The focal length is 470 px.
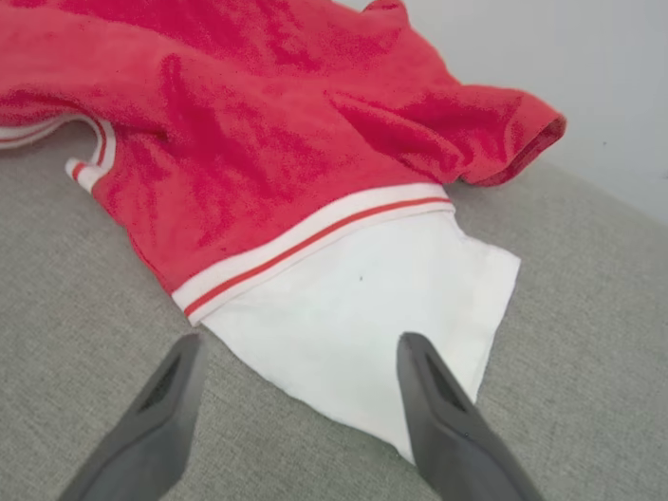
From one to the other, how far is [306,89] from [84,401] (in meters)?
0.197

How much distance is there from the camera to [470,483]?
2.83 inches

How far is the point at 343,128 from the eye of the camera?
0.253m

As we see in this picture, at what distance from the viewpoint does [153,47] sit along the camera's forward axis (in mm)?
235

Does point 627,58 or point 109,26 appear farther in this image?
point 627,58

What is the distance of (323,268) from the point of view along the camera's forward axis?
0.736 feet

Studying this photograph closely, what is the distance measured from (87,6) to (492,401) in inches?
12.84

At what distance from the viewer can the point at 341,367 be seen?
20.4cm

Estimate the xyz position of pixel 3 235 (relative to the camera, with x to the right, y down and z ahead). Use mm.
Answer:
(-157, -7, 207)

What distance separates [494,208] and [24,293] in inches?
10.23

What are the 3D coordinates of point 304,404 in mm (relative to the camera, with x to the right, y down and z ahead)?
(-13, 66, 197)

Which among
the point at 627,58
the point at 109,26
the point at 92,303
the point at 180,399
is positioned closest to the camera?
the point at 180,399

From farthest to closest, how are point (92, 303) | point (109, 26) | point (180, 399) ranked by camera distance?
1. point (109, 26)
2. point (92, 303)
3. point (180, 399)

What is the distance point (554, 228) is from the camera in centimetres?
30.0

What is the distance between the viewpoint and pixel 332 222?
0.767 feet

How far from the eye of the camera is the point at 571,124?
468mm

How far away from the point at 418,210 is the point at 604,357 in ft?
0.397

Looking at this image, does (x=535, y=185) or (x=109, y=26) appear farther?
(x=535, y=185)

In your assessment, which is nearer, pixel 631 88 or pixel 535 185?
pixel 535 185

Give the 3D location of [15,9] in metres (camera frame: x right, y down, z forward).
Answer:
(-0.169, -0.129, 0.233)

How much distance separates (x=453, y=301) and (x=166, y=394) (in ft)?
0.549

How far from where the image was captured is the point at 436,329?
8.70 inches
